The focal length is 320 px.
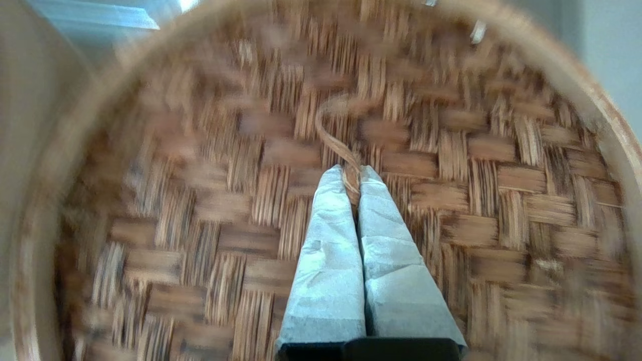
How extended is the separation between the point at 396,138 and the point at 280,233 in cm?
7.1

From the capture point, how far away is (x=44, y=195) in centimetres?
14.7

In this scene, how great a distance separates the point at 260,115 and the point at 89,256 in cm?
10.1

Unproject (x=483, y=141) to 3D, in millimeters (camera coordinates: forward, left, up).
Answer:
(155, -78, 20)

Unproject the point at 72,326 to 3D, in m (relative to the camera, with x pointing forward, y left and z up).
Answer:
(0.140, 0.110, -0.063)

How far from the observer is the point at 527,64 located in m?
0.17

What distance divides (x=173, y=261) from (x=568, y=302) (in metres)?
0.17

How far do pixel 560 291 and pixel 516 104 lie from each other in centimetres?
8.9

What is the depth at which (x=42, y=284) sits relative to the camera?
0.14 metres

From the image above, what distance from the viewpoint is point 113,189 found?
15.1 centimetres

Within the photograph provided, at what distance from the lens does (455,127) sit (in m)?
0.16

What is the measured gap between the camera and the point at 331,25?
16.9 cm

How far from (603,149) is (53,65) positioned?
0.928 ft

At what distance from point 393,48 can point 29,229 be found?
0.19 metres

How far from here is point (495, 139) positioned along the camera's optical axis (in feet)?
0.51

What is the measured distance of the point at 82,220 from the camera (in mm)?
149

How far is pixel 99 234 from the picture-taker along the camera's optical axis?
147 mm

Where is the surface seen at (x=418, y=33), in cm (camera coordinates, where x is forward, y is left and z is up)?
(16.8, -5.0, 7.8)
